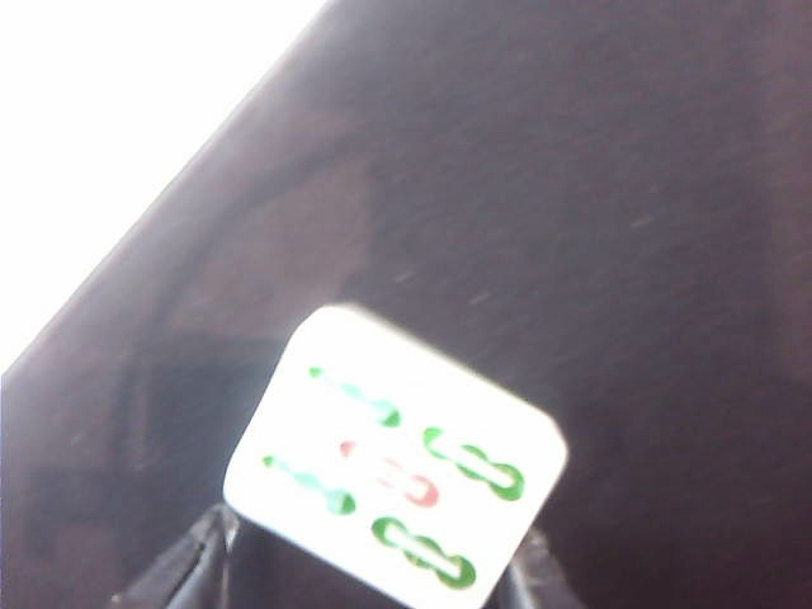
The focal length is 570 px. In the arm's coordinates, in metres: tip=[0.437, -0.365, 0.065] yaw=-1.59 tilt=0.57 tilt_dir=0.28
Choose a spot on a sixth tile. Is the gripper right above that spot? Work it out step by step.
Sixth tile: at (395, 454)
Going straight down, the gripper lands at: (360, 536)
Gap right in the picture ~ 0.008 m
Gap up in the picture ~ 0.015 m
Picture right, in the arm's axes = (cos(yaw), sin(yaw)) = (cos(-1.59), sin(-1.59)) = (-0.019, -1.000)
Picture up, in the arm's axes = (-sin(yaw), cos(yaw)) = (1.000, -0.019)
Move = gap right * picture right + gap up * picture up = 0.008 * (-0.019, -1.000) + 0.015 * (1.000, -0.019) = (0.015, -0.008) m
Goal = tip + move = (0.437, -0.365) + (0.015, -0.008) = (0.452, -0.373) m
Length of the move = sqrt(0.015**2 + (-0.008)**2) = 0.017 m
Lined up (within 0.02 m)? 0.017 < 0.02, so yes
